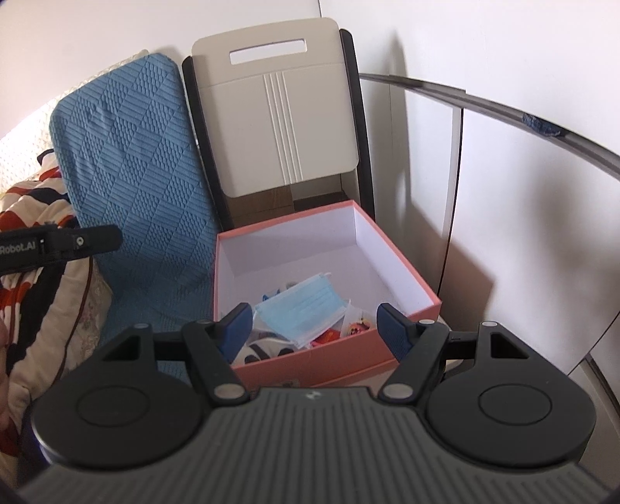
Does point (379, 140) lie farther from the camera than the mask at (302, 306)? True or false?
true
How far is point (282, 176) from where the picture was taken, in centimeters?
57.1 centimeters
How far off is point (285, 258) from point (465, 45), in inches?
21.8 inches
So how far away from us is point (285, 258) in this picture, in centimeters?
63.9 centimeters
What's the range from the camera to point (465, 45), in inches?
12.5 inches
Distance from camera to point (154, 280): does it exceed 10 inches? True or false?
true
